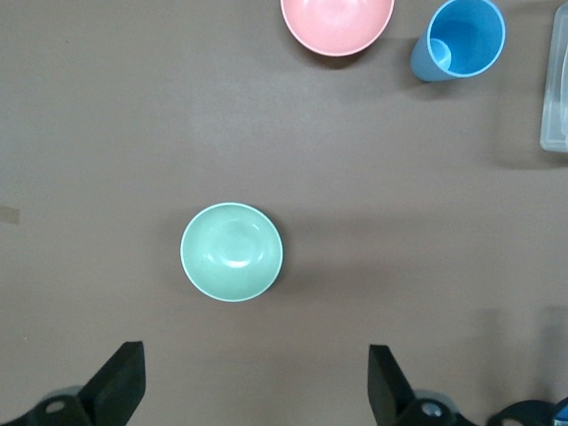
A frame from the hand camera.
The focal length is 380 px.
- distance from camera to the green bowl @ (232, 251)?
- 54.8 cm
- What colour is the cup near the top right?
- The cup is blue.
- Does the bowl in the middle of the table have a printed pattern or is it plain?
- It is plain, with a smooth, shiny surface.
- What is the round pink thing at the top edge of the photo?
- It looks like a pink bowl, partly cut off by the edge of the photo.
